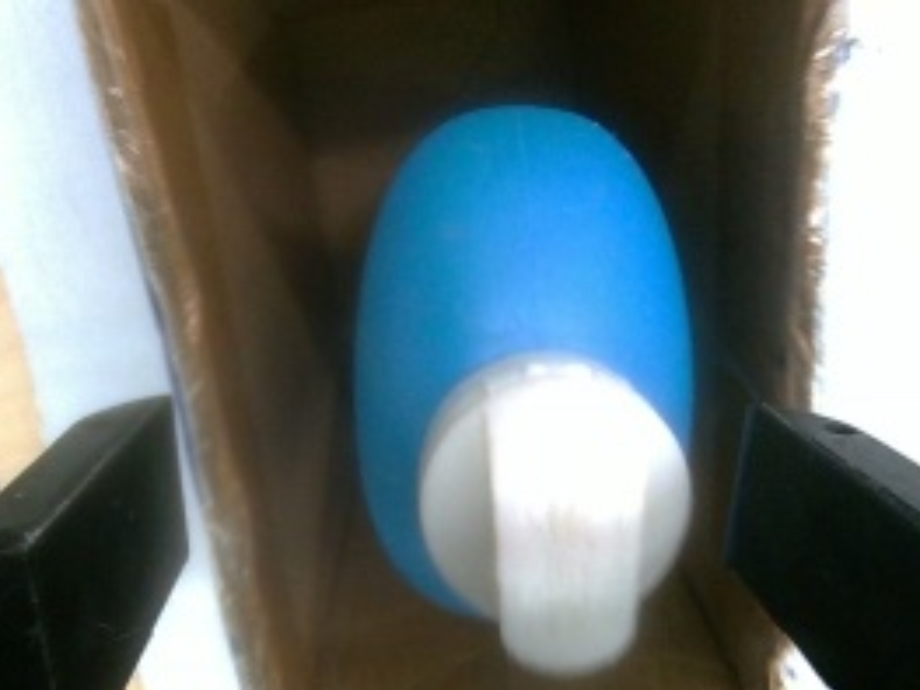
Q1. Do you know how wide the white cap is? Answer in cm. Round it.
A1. 3 cm

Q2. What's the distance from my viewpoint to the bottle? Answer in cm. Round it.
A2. 10 cm

